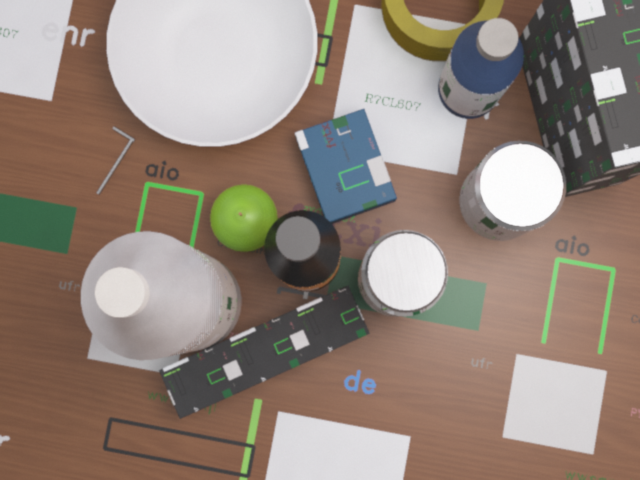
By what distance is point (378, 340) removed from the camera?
90.1 cm

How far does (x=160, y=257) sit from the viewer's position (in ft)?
2.13

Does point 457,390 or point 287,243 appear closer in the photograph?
point 287,243

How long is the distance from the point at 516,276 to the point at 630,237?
0.363 ft

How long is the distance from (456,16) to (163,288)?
44.2cm

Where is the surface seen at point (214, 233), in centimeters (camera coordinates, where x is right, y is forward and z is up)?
(-9.4, 87.8, 0.6)

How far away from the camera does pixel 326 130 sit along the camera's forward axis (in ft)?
2.92

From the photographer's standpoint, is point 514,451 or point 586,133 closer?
point 586,133

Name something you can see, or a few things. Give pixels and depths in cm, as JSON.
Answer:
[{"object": "can", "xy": [513, 191], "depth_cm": 80.0}, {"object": "box", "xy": [264, 352], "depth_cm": 86.6}]

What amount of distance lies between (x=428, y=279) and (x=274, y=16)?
1.010 feet

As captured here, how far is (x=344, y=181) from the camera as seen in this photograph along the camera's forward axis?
886 millimetres

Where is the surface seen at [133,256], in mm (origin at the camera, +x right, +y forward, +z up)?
(-121, 640, -11)

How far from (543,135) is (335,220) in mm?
206

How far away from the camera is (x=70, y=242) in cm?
91.3

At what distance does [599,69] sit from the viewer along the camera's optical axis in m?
0.73

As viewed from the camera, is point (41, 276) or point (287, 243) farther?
point (41, 276)

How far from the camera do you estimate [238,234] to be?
859 mm

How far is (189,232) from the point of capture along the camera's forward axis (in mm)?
912
